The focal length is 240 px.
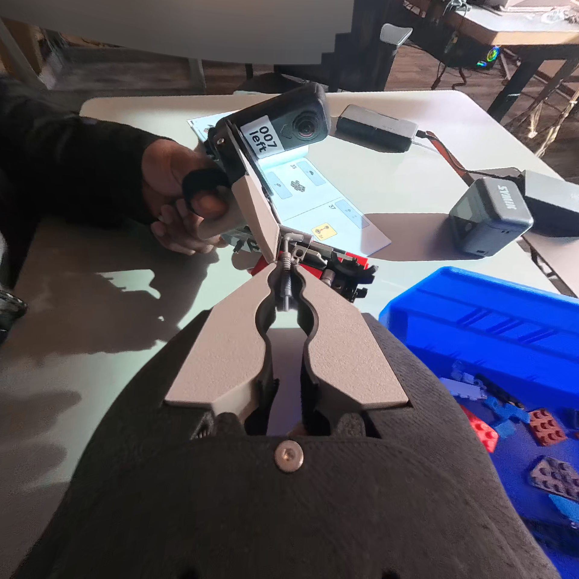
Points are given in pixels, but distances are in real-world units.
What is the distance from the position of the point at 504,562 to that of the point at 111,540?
0.208 ft

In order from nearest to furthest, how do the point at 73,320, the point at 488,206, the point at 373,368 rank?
the point at 373,368 < the point at 73,320 < the point at 488,206

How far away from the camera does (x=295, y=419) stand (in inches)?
7.90

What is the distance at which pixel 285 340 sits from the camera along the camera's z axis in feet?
0.77

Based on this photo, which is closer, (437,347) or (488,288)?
(488,288)

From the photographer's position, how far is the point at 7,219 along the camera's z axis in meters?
0.25

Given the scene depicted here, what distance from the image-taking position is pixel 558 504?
176mm

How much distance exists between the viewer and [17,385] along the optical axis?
0.655 ft

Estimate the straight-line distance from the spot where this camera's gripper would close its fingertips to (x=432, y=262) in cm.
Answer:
22.6

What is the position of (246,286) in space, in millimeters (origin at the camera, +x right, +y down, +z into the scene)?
(-19, -1, 110)

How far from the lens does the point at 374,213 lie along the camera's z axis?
330 millimetres

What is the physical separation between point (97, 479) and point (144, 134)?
0.878 ft

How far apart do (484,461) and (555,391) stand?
0.891 ft

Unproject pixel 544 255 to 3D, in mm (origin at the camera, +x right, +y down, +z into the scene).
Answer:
(329, -44, 313)

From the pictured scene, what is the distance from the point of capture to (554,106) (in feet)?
8.45

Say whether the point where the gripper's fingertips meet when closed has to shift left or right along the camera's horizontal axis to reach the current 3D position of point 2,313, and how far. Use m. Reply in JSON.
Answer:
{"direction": "left", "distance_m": 0.256}

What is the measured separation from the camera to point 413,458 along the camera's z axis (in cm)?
5.1

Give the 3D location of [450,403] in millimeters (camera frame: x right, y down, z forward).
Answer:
(43, 31, 65)

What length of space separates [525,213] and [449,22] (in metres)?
1.09

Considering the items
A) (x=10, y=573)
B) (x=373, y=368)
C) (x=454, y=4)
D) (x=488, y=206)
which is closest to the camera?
(x=373, y=368)

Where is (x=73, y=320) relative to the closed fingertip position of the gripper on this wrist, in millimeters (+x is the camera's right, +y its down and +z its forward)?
(-204, 44, 77)

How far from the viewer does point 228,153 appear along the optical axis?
6.84 inches

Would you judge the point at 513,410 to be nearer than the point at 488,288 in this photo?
No

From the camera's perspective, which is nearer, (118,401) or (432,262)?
(118,401)

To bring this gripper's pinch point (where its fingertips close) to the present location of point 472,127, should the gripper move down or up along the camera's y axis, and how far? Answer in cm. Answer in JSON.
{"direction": "up", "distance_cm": 29.8}

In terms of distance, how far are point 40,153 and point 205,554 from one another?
355 mm

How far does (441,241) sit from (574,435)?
0.716 ft
